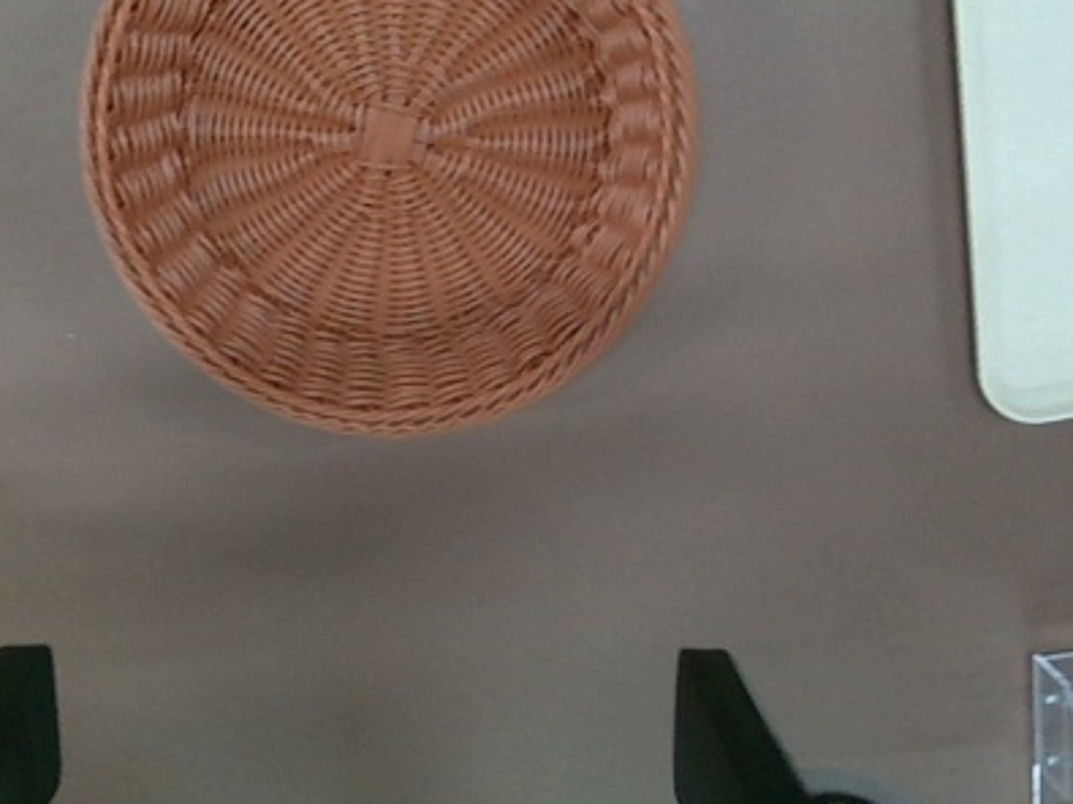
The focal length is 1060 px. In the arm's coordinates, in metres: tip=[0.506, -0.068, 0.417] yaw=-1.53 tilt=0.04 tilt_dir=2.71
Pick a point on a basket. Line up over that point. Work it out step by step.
Basket: pixel (387, 82)
Going straight down, the gripper lands at: (439, 271)
Gap right in the picture: about -0.026 m
Gap up in the picture: about 0.098 m
Picture right, in the arm's axes = (cos(yaw), sin(yaw)) = (cos(-1.53), sin(-1.53)) = (0.041, -0.999)
Picture up, in the arm's axes = (-sin(yaw), cos(yaw)) = (0.999, 0.041)
Move = gap right * picture right + gap up * picture up = -0.026 * (0.041, -0.999) + 0.098 * (0.999, 0.041) = (0.097, 0.030) m
New position = tip + move = (0.506, -0.068) + (0.097, 0.030) = (0.603, -0.038) m
Length of the move = sqrt(0.097^2 + 0.030^2) = 0.102 m
Lined up to begin with (within 0.02 m)? 0.102 >= 0.02, so no
